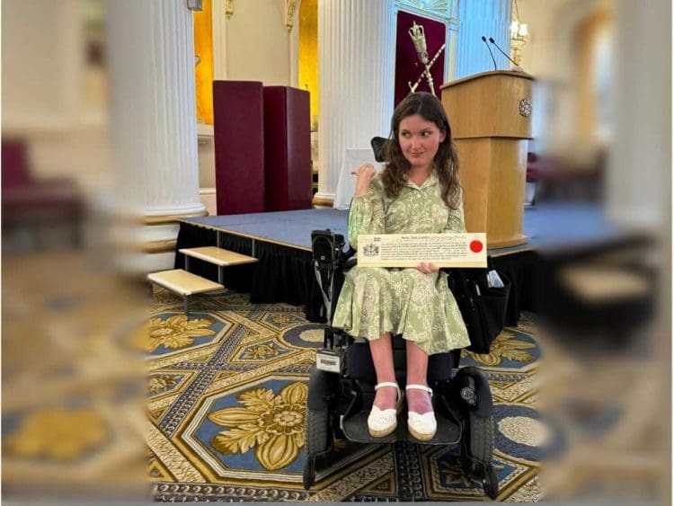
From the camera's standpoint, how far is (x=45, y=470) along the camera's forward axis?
0.38 m

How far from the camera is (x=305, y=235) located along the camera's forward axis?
13.2ft

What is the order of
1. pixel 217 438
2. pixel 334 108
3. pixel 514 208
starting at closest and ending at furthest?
pixel 217 438 < pixel 514 208 < pixel 334 108

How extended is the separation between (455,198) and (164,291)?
2955 mm

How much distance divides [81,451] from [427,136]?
1477mm

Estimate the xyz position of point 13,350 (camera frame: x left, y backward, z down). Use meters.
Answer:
(0.23, -0.37, 0.07)

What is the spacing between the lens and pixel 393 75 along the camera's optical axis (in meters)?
6.41

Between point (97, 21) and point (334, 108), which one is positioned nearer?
point (97, 21)

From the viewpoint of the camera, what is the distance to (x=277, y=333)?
10.7 feet

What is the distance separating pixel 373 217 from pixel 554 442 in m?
1.43

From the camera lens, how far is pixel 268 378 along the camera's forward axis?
2525 millimetres

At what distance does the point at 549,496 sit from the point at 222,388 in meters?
2.15

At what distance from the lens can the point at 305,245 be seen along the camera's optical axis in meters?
3.61

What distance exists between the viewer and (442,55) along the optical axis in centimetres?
800

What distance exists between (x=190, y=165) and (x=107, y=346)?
15.8 ft

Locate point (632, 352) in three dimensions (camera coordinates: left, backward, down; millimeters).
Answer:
(-201, -353, 68)

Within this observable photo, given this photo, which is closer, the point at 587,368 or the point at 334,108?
the point at 587,368

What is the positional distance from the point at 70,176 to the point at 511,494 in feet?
5.31

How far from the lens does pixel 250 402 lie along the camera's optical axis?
7.41 ft

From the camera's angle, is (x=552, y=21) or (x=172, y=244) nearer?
(x=552, y=21)

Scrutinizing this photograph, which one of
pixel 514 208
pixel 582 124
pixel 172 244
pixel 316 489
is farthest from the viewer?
pixel 172 244

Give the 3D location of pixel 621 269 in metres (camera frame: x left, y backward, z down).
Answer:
(-0.19, -0.34, 0.01)

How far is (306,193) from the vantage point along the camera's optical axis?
6.19m
